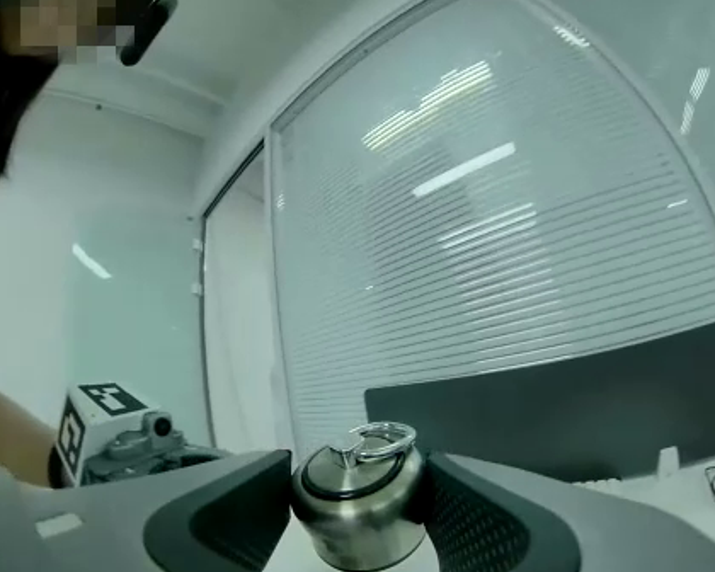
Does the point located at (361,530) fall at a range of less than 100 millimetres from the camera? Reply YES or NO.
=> YES
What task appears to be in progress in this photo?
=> Gripping a small metal object
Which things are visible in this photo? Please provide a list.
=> Gripper jaws, metal object, marker cube, glass partition, dark panel
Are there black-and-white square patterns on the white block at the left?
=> Yes, there are.
